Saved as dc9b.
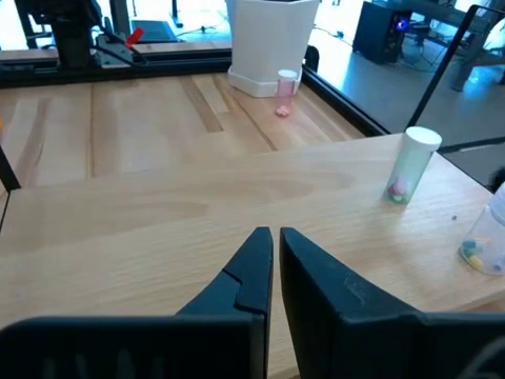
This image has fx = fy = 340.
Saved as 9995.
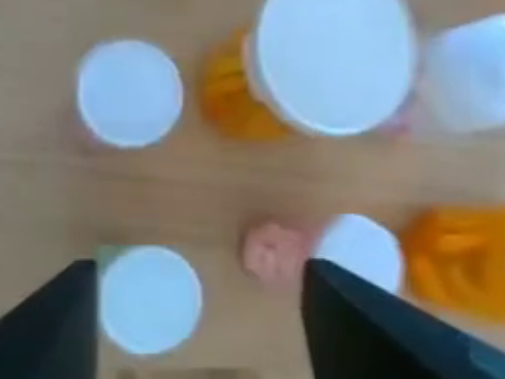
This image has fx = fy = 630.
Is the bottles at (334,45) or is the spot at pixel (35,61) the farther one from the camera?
the spot at pixel (35,61)

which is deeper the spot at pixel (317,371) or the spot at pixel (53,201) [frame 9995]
the spot at pixel (53,201)

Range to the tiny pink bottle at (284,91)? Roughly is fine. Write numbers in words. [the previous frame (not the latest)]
four hundred eighty-five millimetres

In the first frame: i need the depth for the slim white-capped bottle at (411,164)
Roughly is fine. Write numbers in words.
two hundred seventy-two millimetres

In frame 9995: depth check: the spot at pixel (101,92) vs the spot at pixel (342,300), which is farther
the spot at pixel (101,92)

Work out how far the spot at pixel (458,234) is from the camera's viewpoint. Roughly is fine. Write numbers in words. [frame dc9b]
two hundred sixty-five millimetres

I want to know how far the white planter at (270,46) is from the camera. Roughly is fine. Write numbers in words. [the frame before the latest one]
four hundred ninety-eight millimetres

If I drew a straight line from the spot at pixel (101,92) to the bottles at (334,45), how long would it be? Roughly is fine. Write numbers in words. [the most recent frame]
fifty-eight millimetres

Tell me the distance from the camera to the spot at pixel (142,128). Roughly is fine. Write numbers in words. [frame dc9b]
four hundred forty-five millimetres

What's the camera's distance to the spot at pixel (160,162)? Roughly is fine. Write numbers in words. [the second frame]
two hundred ten millimetres

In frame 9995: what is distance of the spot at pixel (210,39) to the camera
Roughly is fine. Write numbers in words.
two hundred seventeen millimetres

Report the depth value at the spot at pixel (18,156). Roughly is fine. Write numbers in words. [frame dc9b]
three hundred eighty-one millimetres

